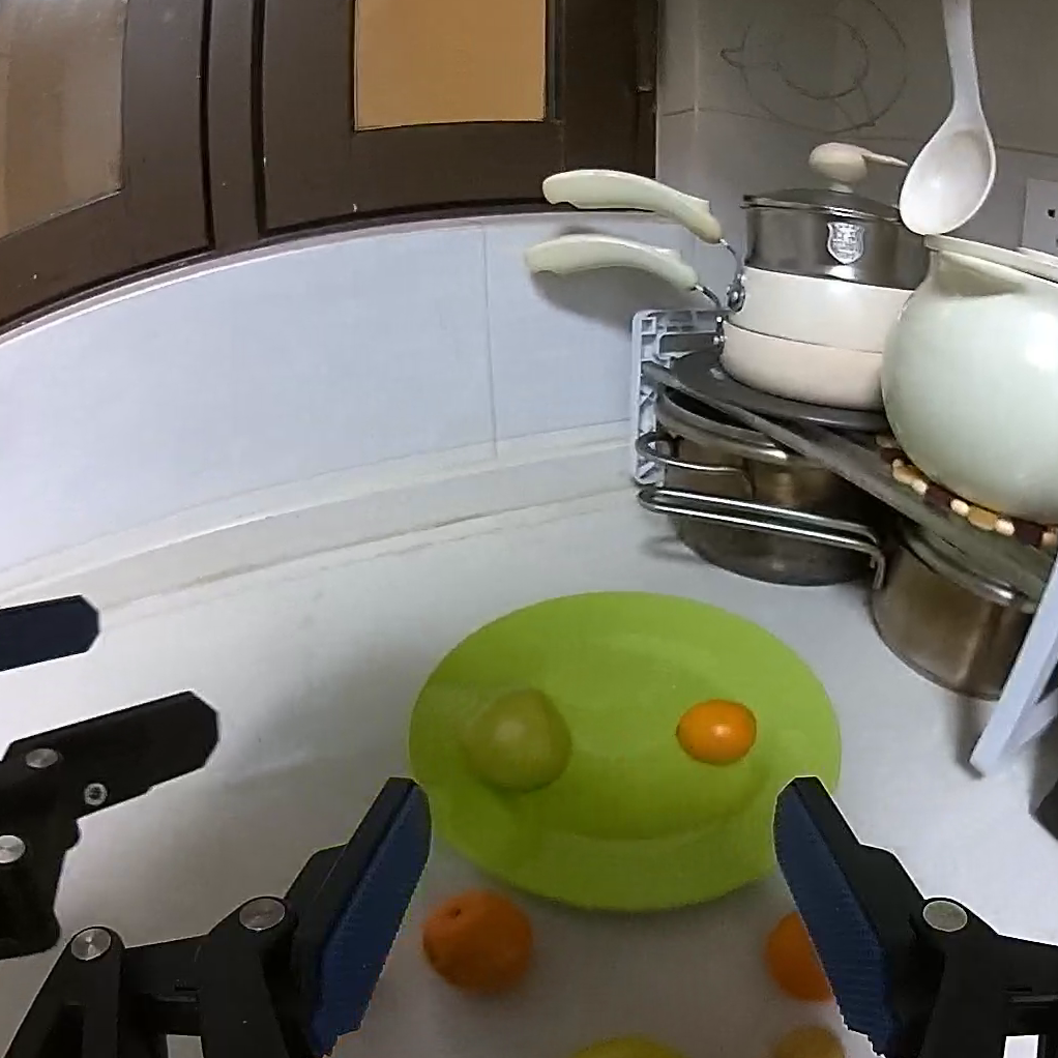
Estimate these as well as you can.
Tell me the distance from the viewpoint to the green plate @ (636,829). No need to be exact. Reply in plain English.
The green plate @ (636,829) appears at a camera distance of 0.28 meters.

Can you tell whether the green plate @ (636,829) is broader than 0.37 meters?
no

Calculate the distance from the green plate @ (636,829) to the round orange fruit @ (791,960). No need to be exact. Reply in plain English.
Between the green plate @ (636,829) and the round orange fruit @ (791,960), the distance is 0.10 meters.

